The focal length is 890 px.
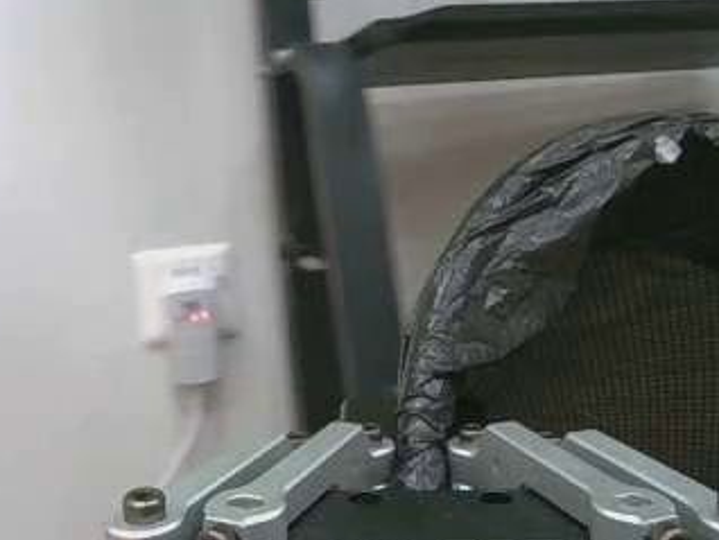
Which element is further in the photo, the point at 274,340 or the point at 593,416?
the point at 274,340

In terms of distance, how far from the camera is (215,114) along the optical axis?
81.6 cm

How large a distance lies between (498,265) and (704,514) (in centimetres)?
6.7

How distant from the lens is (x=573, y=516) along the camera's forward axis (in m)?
0.159

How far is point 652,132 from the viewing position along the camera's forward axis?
8.74 inches

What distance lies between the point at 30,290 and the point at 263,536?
2.289 feet

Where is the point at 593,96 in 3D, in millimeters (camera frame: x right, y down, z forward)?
(245, -182, 918)

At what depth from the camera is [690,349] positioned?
305mm

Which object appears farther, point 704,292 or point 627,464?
point 704,292

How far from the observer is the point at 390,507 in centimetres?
16.5

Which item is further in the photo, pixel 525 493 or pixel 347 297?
pixel 347 297

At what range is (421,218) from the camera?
0.878 m

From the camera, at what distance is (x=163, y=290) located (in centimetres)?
80.9

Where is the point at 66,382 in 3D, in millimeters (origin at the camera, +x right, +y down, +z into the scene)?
(-261, 100, 801)

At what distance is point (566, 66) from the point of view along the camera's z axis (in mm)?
763

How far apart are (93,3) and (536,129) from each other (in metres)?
0.446

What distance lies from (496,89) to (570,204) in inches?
27.90
